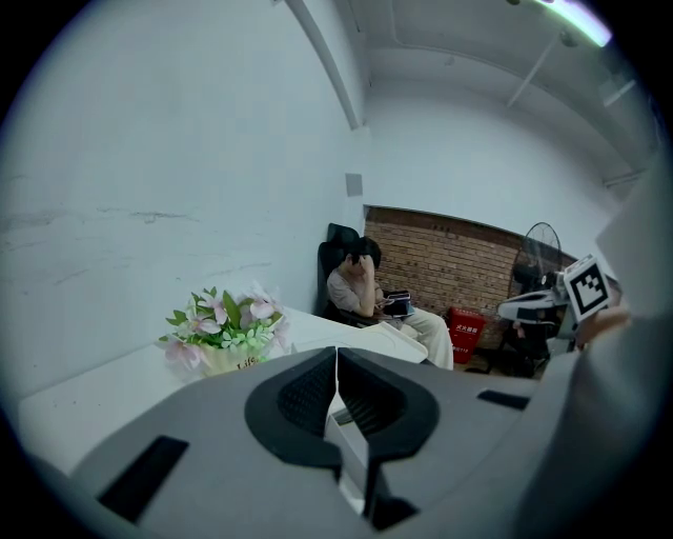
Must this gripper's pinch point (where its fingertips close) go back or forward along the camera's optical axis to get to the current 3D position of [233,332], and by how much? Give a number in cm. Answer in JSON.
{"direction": "forward", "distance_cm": 8.7}

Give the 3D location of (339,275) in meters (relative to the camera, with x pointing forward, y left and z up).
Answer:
(1.024, -0.021, -0.041)

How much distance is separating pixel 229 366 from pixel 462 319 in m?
1.804

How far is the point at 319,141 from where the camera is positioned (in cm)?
79.9

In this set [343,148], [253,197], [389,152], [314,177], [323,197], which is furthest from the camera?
[389,152]

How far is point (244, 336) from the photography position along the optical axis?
0.196 m

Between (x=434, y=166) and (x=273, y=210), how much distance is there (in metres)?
1.556

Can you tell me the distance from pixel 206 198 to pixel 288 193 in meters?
0.391

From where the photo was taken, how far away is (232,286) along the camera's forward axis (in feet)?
1.518

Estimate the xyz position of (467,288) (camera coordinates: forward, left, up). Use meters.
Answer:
(1.402, -1.402, -0.214)

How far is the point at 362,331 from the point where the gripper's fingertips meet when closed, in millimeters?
268

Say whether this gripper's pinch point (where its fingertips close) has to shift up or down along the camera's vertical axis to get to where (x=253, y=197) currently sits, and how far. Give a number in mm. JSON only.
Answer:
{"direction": "up", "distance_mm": 298}

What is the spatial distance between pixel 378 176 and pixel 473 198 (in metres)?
0.964

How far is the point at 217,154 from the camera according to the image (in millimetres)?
311

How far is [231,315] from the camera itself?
23.4 cm

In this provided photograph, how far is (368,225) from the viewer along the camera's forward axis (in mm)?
1684

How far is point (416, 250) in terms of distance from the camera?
154.5 cm

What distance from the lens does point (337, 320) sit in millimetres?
1075

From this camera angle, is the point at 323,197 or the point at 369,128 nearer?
the point at 323,197

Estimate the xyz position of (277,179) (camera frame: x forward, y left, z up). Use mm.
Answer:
(568, 237, 361)

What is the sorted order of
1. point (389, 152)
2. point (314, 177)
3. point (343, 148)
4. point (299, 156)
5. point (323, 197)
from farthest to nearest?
point (389, 152) → point (343, 148) → point (323, 197) → point (314, 177) → point (299, 156)

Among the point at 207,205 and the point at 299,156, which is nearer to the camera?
the point at 207,205

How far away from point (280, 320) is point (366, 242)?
82.3 centimetres

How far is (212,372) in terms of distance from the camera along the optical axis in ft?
0.673

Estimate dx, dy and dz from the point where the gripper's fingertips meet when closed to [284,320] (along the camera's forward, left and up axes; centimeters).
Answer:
(15.8, 10.0, -3.9)

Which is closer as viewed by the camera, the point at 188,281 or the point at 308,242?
the point at 188,281

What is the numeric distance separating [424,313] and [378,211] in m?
1.156
